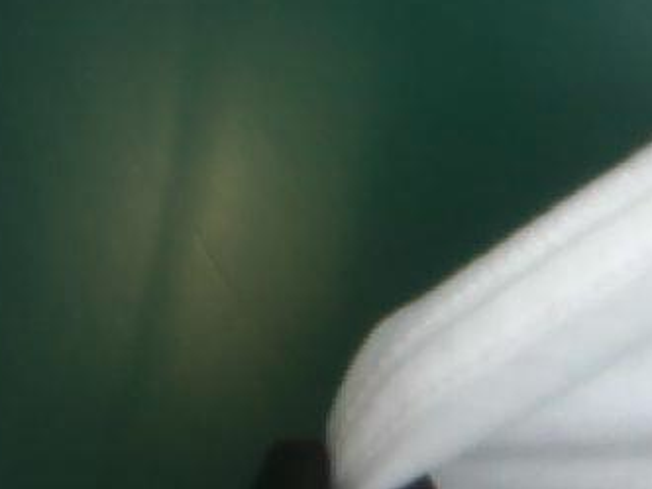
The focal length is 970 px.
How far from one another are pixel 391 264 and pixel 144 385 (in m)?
0.05

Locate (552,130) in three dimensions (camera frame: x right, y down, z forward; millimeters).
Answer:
(35, -18, 150)

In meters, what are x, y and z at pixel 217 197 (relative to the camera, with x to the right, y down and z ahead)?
(-0.019, -0.008, 0.165)

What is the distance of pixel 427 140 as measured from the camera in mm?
155

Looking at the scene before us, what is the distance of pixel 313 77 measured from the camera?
0.526ft

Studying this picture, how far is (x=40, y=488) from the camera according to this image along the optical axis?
0.592 feet

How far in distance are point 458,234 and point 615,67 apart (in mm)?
35

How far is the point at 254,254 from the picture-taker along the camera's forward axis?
0.17m

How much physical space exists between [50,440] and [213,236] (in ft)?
0.16

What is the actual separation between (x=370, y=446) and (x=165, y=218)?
0.07 m

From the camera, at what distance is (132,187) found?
0.560 feet

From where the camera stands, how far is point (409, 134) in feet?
0.51

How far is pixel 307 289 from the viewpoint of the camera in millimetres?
163

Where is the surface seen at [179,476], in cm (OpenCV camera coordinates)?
(-2.6, 4.1, 17.3)

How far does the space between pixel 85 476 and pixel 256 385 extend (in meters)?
0.04

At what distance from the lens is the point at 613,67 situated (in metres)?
0.15

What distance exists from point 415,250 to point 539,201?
0.02 metres

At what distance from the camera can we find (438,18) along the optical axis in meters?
0.15
